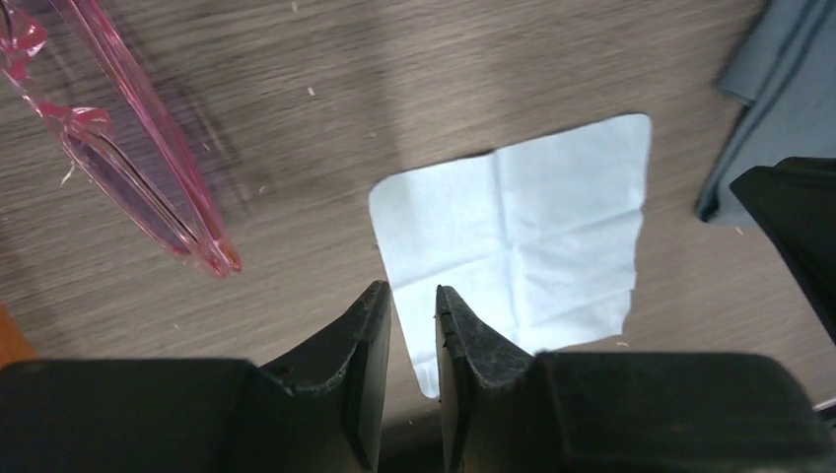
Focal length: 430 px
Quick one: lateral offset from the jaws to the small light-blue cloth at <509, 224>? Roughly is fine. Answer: About 2 inches right, I think.
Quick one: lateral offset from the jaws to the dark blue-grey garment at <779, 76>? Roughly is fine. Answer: About 7 inches right, I think.
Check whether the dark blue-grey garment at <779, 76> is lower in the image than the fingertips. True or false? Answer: False.
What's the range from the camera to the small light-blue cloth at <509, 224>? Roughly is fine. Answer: 8 inches, roughly.
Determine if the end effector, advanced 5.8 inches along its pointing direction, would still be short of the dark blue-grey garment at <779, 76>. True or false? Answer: false
